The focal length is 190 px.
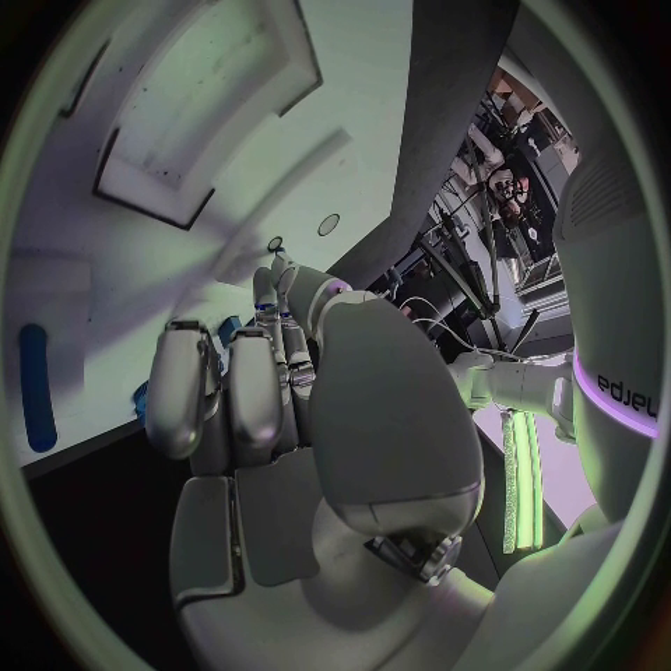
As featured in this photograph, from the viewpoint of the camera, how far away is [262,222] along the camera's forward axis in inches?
4.02

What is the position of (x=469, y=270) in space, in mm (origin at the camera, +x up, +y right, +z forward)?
(195, 523, 580)

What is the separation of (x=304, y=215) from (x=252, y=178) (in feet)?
0.165

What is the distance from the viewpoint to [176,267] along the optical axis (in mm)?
85

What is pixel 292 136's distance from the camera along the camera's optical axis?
0.071m

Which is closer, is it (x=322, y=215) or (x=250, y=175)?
(x=250, y=175)

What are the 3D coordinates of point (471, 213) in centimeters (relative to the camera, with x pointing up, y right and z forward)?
(151.0, 218.6, 218.3)

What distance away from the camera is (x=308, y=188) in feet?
0.337

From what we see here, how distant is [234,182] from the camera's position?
0.072 m

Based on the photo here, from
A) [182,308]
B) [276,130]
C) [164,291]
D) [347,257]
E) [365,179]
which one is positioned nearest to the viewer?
[276,130]

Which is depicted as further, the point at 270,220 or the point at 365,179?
the point at 365,179

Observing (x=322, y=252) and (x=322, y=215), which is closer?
(x=322, y=215)

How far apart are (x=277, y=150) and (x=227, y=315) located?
0.408 ft

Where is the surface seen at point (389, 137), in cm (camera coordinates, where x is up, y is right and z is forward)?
(11.9, 4.4, 10.8)

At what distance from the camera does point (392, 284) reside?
53.01 inches

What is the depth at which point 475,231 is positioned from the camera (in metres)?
2.217

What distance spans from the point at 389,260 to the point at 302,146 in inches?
18.49

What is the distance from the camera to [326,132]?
79 millimetres

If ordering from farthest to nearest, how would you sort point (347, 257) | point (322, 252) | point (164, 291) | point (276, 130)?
point (347, 257) > point (322, 252) > point (164, 291) > point (276, 130)

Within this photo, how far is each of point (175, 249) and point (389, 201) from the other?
0.220 m

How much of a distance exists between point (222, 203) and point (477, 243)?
3324 millimetres

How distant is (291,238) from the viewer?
0.441ft

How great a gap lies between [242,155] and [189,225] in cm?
3.5
